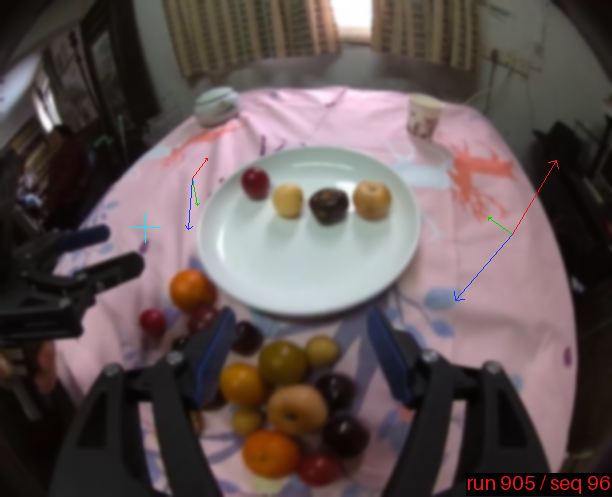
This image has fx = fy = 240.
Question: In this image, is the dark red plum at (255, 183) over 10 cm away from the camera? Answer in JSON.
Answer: {"value": true}

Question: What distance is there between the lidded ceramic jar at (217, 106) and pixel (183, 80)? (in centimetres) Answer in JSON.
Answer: {"value_cm": 106.5}

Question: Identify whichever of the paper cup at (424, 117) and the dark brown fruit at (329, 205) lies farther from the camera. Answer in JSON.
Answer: {"value": "paper cup"}

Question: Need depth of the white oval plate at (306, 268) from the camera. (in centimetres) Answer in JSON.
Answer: {"value_cm": 24.1}

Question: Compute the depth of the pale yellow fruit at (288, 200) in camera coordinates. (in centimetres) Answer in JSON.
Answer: {"value_cm": 26.7}

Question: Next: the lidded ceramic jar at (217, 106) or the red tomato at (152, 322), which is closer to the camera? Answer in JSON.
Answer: {"value": "red tomato"}

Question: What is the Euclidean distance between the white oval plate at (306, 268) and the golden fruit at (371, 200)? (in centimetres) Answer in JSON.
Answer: {"value_cm": 10.3}

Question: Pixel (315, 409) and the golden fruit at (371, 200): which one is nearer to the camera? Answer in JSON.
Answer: {"value": "pixel (315, 409)"}

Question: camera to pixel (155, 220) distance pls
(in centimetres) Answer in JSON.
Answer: {"value_cm": 33.3}

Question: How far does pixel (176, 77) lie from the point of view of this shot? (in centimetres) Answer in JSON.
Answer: {"value_cm": 105.7}

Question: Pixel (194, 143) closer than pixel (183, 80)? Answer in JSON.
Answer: {"value": true}

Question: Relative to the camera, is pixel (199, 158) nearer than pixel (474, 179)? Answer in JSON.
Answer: {"value": false}

